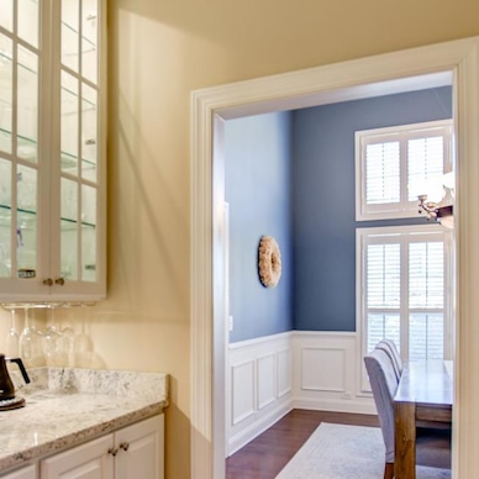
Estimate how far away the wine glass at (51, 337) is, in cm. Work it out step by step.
Edge pixels: (51, 305), (51, 368)
Real size ≈ 30.1 cm
Apparent size = 368 - 305 = 63 px
Focal length ≈ 550 px
Distance from the camera = focal length · real size / apparent size = 550 · 30.1 / 63 = 262.8 cm
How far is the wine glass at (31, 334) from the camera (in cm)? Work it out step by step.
Edge pixels: (26, 306), (36, 367)
Real size ≈ 29.3 cm
Apparent size = √((36 - 26)² + (367 - 306)²) = 62 px
Distance from the camera = focal length · real size / apparent size = 550 · 29.3 / 62 = 259.9 cm
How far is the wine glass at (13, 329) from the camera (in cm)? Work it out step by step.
Edge pixels: (10, 305), (11, 359)
Real size ≈ 24.5 cm
Apparent size = √((11 - 10)² + (359 - 305)²) = 54 px
Distance from the camera = focal length · real size / apparent size = 550 · 24.5 / 54 = 249.5 cm
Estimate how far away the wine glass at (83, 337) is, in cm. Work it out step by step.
Edge pixels: (81, 307), (84, 368)
Real size ≈ 28.5 cm
Apparent size = √((84 - 81)² + (368 - 307)²) = 61 px
Distance from the camera = focal length · real size / apparent size = 550 · 28.5 / 61 = 257.0 cm
